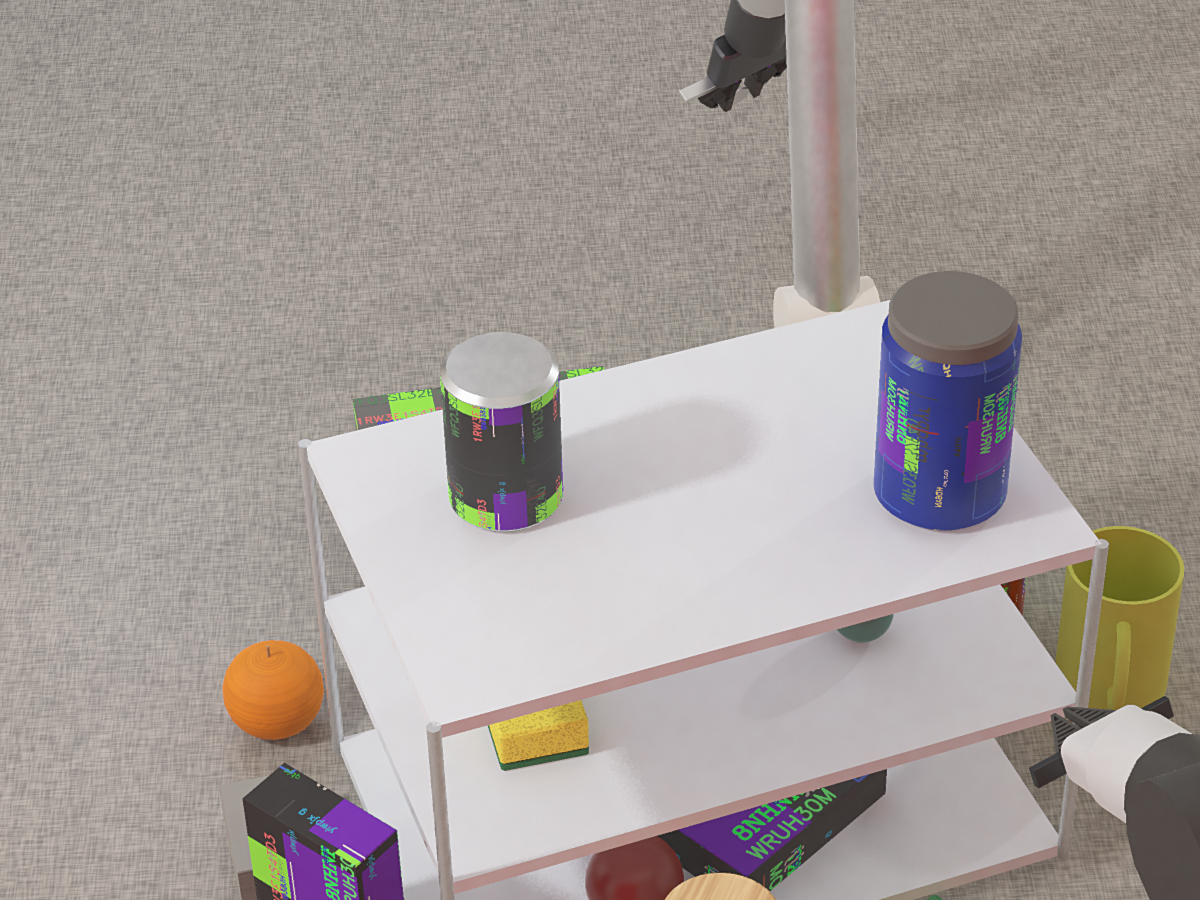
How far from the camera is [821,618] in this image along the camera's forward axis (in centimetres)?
176.3

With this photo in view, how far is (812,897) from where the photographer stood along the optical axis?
1957 millimetres

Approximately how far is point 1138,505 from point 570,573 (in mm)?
653

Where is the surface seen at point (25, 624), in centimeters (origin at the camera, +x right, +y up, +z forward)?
(-43.9, -13.3, 219.5)

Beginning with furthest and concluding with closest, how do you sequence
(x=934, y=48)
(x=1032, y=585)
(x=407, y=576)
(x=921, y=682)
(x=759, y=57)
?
1. (x=934, y=48)
2. (x=759, y=57)
3. (x=1032, y=585)
4. (x=921, y=682)
5. (x=407, y=576)

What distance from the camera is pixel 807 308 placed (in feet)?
7.462

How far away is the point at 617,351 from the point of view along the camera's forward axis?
8.001 feet

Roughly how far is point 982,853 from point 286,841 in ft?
1.614

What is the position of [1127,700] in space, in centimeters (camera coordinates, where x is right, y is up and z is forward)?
(38.3, -18.2, 208.5)

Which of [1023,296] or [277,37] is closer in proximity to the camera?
[1023,296]

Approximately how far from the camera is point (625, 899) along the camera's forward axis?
6.220ft

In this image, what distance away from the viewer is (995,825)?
200.4 centimetres

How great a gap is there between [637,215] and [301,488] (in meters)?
0.460

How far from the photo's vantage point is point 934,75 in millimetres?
2756

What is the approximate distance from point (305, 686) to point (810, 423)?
42.8cm

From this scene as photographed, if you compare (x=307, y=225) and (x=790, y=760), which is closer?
(x=790, y=760)

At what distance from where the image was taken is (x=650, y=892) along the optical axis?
1.896 metres
